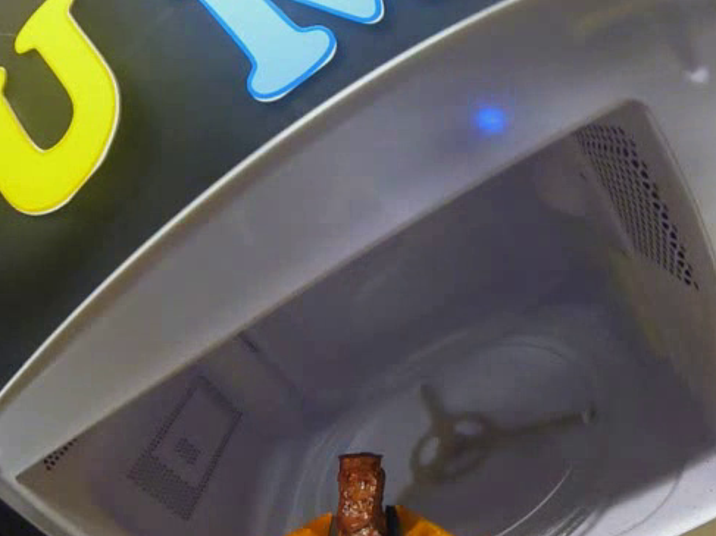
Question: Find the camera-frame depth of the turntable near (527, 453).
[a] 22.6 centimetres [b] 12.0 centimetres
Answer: a

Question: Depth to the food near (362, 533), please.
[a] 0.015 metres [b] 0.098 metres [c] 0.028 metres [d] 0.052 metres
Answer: b

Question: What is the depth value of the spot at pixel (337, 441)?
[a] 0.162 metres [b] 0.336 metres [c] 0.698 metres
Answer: b

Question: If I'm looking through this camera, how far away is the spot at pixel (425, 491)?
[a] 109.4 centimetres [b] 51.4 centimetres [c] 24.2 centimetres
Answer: c

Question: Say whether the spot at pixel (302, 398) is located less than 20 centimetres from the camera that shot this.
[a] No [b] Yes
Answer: a

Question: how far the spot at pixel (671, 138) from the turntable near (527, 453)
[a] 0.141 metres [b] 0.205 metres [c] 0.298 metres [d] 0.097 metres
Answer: b

